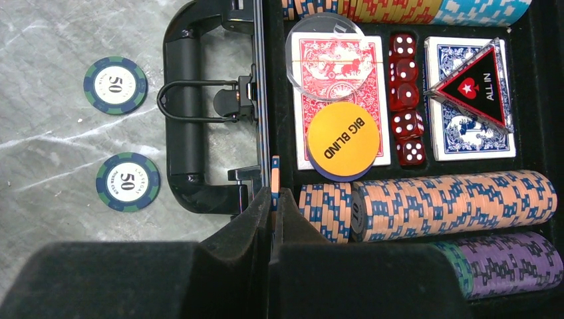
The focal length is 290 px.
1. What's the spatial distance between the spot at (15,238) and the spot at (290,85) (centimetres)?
roughly 20 centimetres
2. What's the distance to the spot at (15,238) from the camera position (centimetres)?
roughly 18 centimetres
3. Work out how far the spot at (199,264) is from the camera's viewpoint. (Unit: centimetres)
roughly 4 centimetres
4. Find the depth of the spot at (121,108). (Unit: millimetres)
roughly 194 millimetres
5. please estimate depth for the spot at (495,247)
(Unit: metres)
roughly 0.19 metres
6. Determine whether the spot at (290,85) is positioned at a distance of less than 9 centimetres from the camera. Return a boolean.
false
